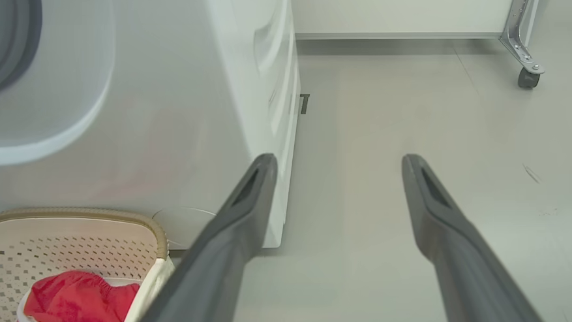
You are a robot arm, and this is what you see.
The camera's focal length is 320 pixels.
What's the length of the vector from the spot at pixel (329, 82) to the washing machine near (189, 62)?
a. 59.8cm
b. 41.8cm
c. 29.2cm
a
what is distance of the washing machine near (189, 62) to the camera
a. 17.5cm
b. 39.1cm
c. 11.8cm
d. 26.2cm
d
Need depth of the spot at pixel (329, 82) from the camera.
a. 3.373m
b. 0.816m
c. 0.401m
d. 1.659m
b
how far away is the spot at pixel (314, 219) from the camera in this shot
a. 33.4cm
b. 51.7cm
b
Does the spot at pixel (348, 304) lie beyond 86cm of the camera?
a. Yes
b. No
b
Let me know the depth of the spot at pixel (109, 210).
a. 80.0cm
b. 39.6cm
b
